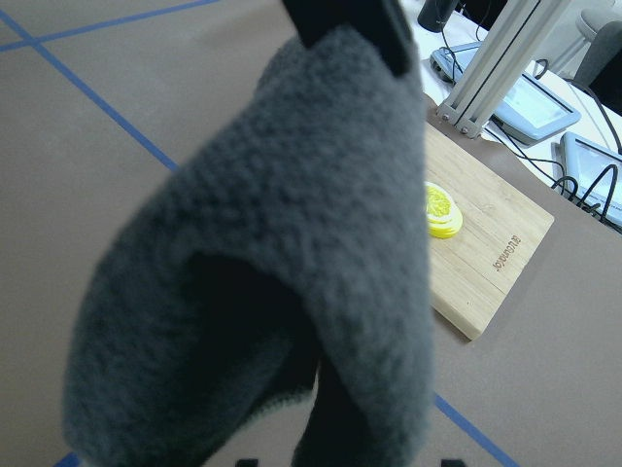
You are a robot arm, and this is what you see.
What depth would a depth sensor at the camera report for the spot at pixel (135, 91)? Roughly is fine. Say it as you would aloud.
Fifty centimetres.

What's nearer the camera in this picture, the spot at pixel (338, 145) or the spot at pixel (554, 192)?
The spot at pixel (338, 145).

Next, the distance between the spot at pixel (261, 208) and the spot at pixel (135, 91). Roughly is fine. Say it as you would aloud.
Forty-eight centimetres.

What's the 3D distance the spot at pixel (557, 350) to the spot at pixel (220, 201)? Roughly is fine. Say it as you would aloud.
Forty-six centimetres.

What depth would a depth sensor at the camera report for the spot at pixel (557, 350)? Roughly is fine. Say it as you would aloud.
Forty-five centimetres.

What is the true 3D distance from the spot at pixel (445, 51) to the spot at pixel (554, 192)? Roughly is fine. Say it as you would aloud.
Fifty-one centimetres.

